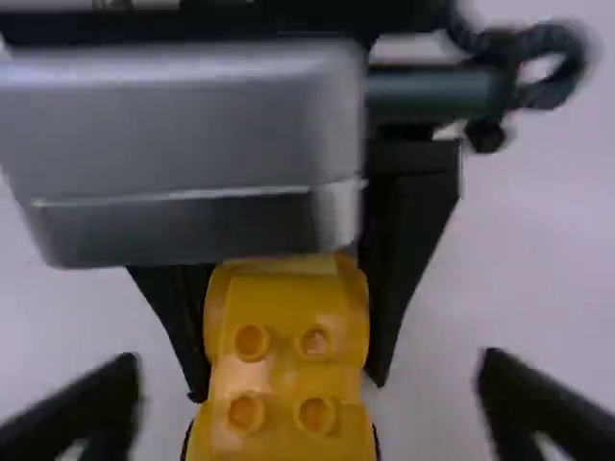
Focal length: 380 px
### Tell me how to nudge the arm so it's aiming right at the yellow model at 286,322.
left 7 millimeters, up 4 millimeters

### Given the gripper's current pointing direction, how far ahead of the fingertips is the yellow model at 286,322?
15 millimeters

